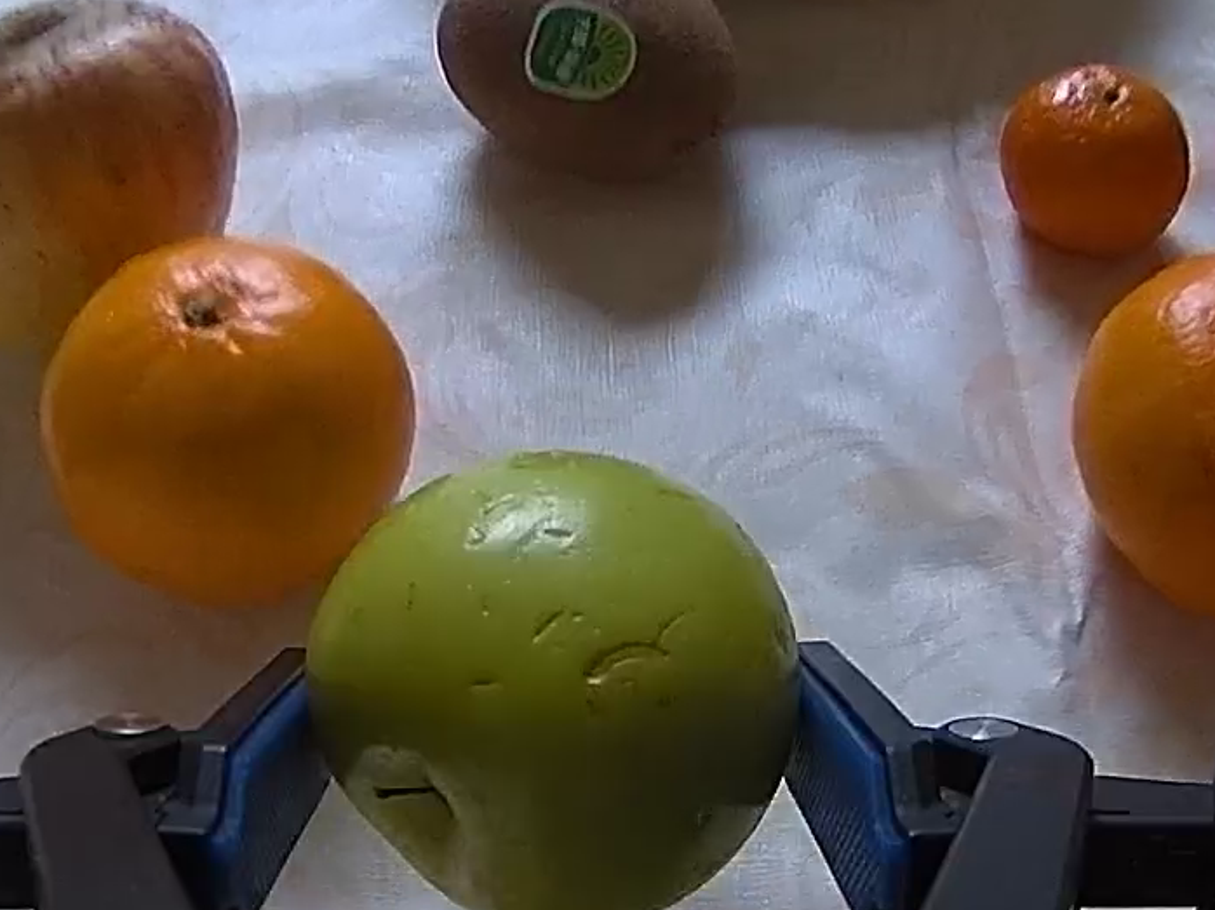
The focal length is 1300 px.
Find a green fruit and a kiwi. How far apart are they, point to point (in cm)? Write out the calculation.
Green fruit: pixel (554, 669), depth: about 11.7 cm
Kiwi: pixel (582, 47), depth: about 23.3 cm
Difference across the image: about 8.8 cm
Depth difference = 23.3 - 11.7 = 11.6 cm
Total distance = sqrt(difference across the image^2 + depth difference^2) = sqrt(8.8^2 + 11.6^2) = 14.6 cm
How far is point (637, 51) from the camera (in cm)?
23.3
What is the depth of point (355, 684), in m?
0.124
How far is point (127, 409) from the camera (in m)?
0.175
